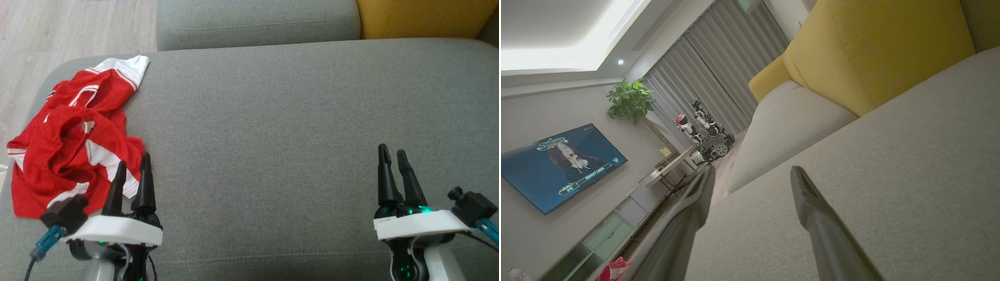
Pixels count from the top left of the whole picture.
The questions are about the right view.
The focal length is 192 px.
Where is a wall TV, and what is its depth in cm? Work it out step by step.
Position in the image: (559, 167)
Opposite edges: (545, 138), (579, 192)
Apparent size = sqrt((579 - 545)**2 + (192 - 138)**2) = 64 px
Physical size ~ 74.1 cm
Distance from the camera = focal length * physical size / apparent size = 192 * 74.1 / 64 = 222.3 cm
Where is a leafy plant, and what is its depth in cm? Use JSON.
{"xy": [629, 98], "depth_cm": 318.5}
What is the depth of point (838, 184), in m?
0.297
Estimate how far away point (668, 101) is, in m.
4.001
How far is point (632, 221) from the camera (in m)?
2.189
